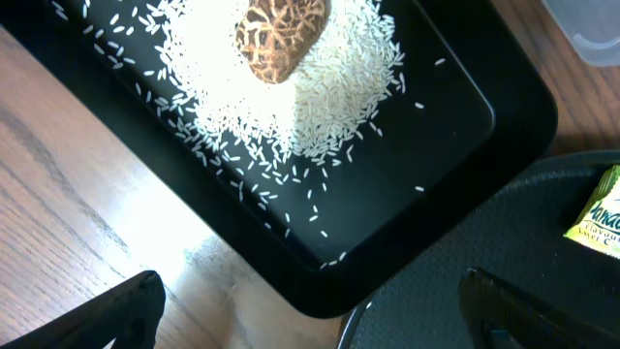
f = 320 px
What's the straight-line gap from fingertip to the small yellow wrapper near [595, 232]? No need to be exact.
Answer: 23 centimeters
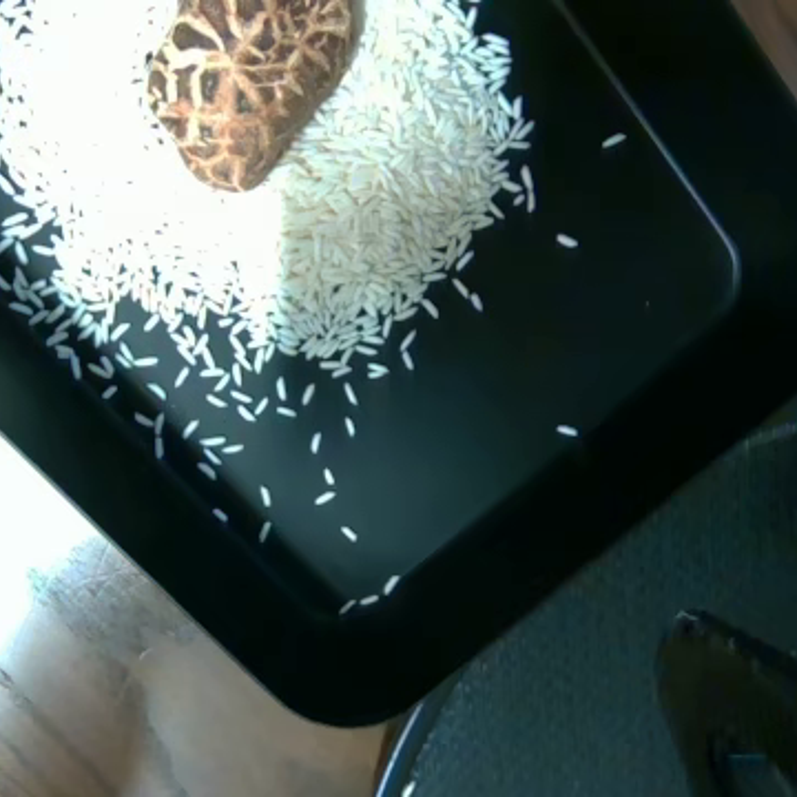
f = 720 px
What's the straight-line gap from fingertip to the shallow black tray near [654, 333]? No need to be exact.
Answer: 16 centimeters
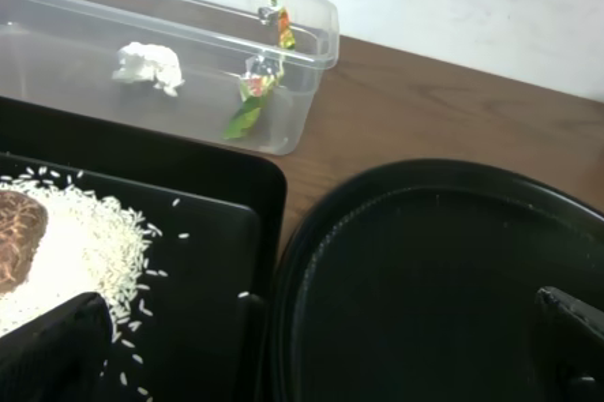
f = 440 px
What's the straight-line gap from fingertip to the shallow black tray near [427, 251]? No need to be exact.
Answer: 25 centimeters
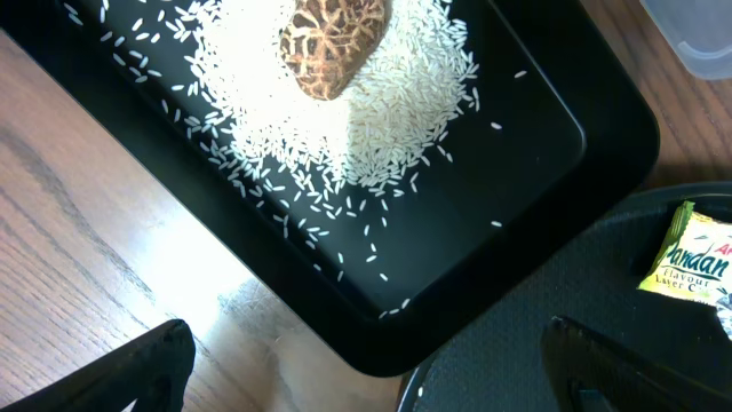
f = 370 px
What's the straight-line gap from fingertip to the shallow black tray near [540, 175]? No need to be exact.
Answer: 16 centimeters
